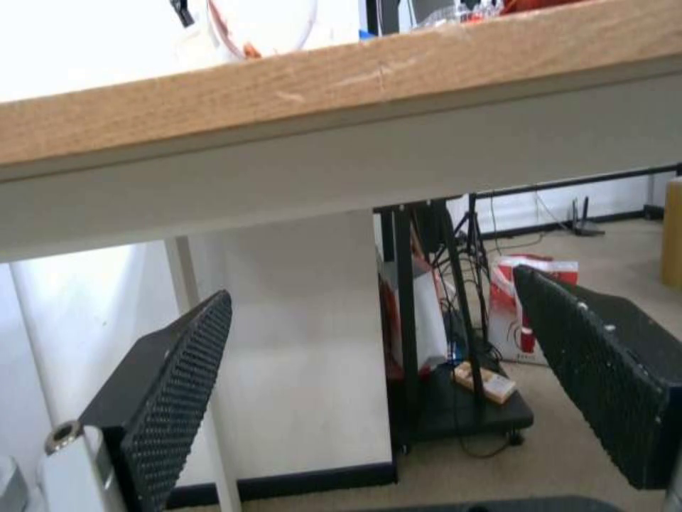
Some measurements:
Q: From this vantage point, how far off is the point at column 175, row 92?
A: 0.159m.
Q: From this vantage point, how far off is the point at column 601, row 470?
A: 0.934m.
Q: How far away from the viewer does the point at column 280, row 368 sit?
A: 0.927m.
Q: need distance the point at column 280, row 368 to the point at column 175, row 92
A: 0.819m.
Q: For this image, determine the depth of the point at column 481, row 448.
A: 1.053m.
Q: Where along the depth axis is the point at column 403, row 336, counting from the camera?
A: 1.042m.
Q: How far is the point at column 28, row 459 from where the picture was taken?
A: 0.853m.
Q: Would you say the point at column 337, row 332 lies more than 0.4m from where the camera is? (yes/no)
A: Yes.
